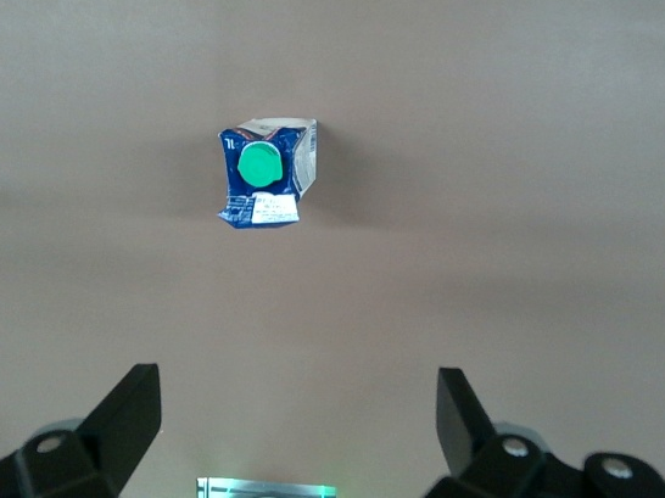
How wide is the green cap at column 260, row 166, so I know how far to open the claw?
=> ~1.3 inches
